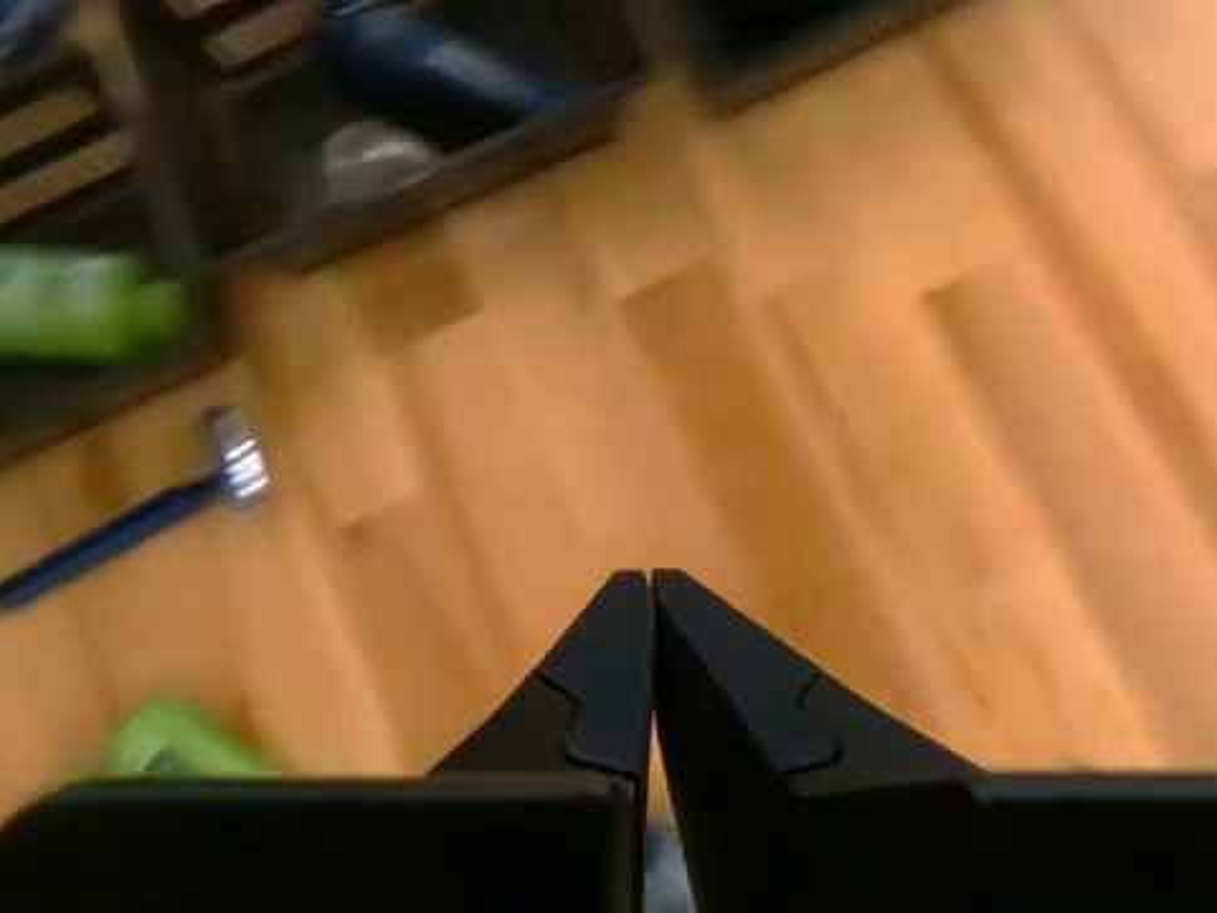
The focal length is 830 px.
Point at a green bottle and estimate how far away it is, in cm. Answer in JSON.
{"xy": [11, 303], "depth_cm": 27.8}
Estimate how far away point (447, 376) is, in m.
0.288
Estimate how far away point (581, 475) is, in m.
0.280
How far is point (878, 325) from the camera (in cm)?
27.5
